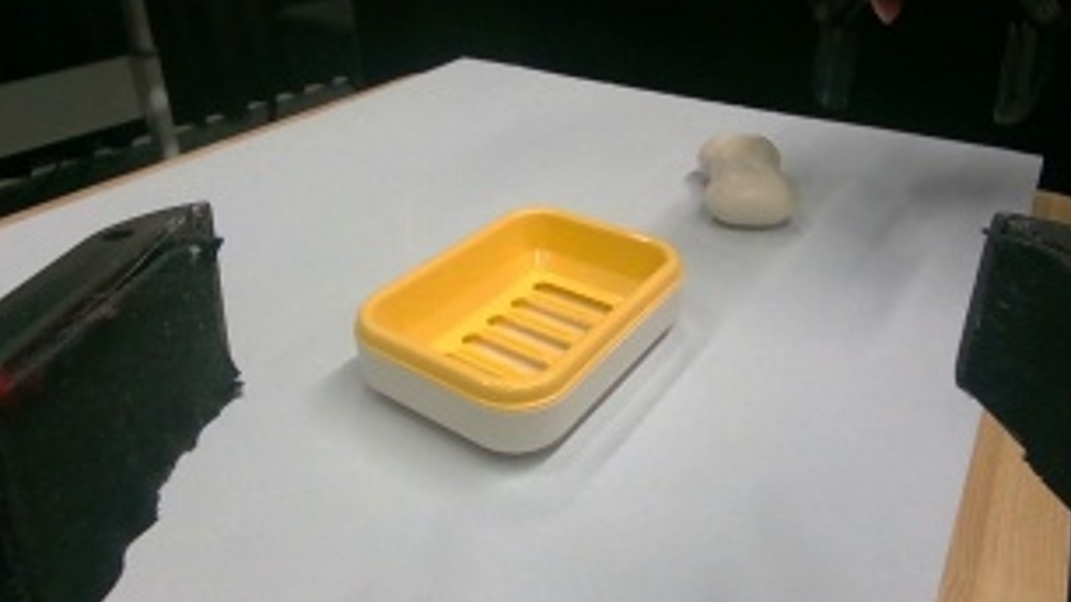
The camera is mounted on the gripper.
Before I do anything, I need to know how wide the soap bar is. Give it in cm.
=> about 5.0 centimeters
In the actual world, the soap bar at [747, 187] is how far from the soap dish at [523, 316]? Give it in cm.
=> about 16.1 centimeters
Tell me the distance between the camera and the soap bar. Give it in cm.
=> about 42.2 centimeters
